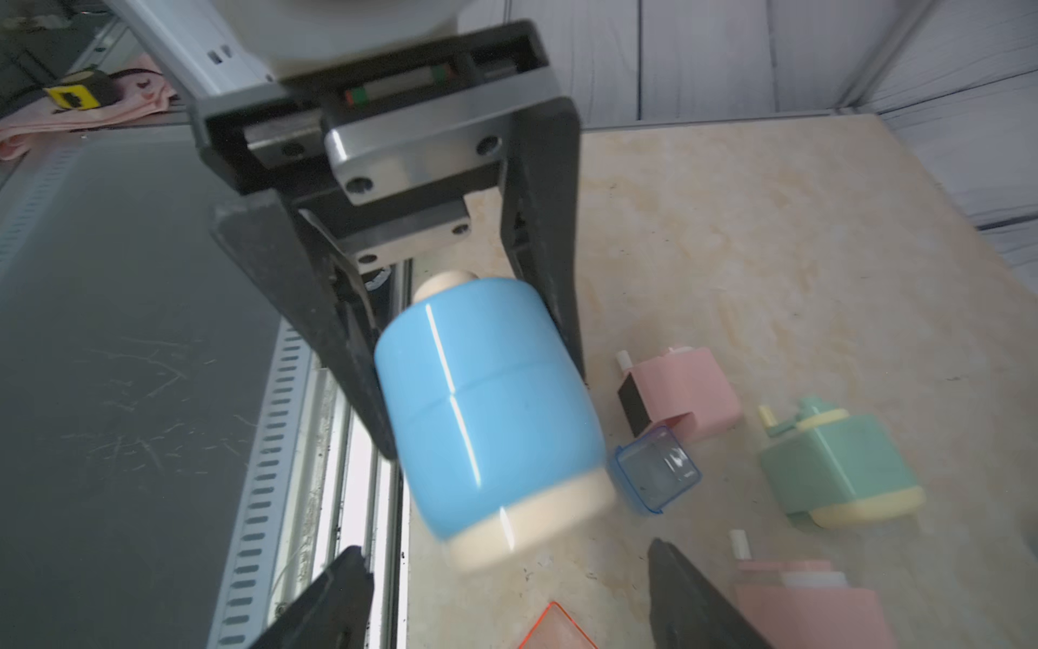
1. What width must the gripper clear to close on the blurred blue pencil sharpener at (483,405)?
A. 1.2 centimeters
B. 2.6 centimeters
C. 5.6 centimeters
C
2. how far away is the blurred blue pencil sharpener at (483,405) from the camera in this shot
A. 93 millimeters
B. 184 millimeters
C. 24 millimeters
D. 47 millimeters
A
